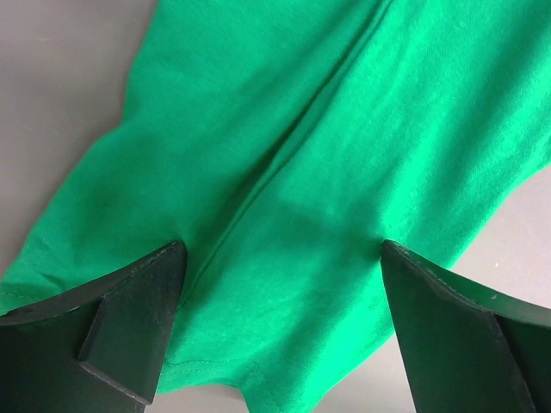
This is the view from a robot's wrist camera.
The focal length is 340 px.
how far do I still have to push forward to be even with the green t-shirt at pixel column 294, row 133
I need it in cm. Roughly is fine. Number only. 2
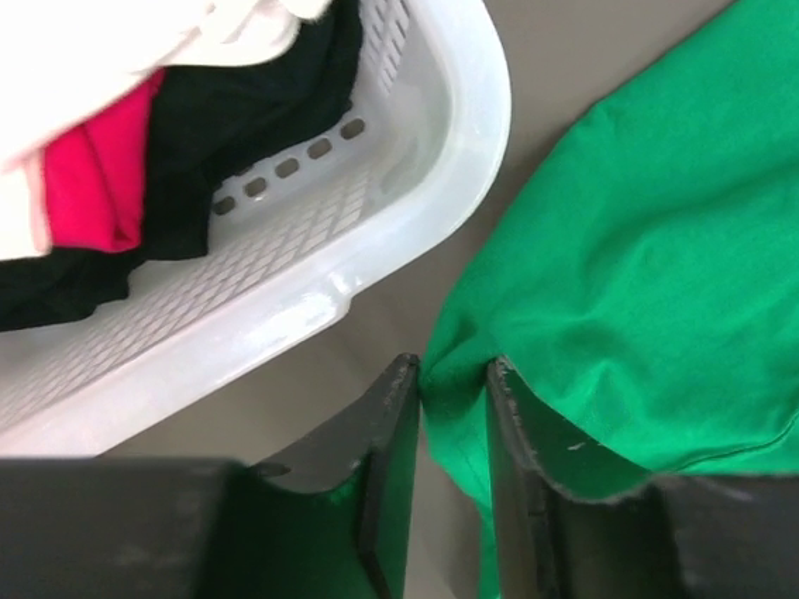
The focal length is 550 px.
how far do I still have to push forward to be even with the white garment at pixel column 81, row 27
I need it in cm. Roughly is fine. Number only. 6
